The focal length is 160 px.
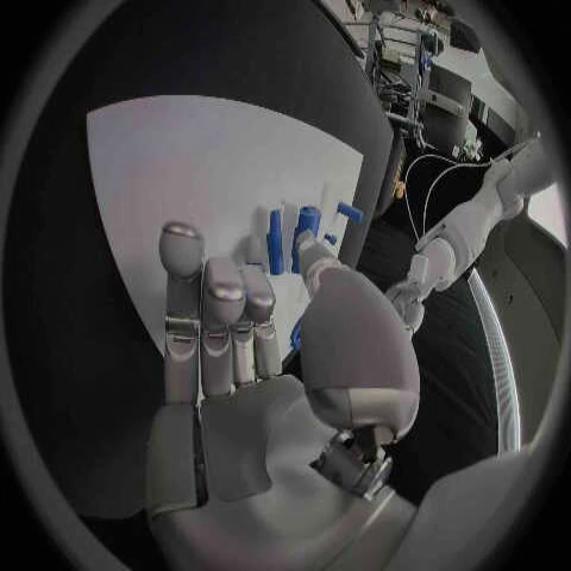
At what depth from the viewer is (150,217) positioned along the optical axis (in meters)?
0.07

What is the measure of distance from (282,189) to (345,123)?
154mm

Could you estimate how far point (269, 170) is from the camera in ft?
0.41

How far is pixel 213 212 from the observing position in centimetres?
10.4

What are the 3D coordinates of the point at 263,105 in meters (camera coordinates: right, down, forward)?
(-0.014, -0.110, 0.093)

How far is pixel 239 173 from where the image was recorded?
0.343ft

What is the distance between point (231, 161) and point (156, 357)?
139mm

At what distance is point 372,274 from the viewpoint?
1.41 meters

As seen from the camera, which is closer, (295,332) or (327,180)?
(327,180)

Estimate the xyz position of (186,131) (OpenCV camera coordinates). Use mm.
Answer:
(-53, -69, 64)

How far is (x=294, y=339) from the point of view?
0.36 metres

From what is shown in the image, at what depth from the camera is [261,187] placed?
0.12 meters

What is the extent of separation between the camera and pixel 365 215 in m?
0.49

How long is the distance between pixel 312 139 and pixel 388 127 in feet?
1.52

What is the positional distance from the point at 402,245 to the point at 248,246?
8.620 ft

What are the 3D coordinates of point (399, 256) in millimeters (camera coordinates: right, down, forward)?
(1537, -296, 1744)

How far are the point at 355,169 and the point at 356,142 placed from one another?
0.04m

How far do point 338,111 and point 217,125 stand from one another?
6.90 inches

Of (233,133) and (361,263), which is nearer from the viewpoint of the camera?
(233,133)

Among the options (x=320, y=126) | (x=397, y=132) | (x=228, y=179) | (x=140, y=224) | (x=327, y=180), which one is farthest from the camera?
(x=397, y=132)

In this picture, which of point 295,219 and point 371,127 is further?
point 371,127

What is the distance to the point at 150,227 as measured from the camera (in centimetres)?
7.3

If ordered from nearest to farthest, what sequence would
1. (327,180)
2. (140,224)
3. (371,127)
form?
(140,224)
(327,180)
(371,127)
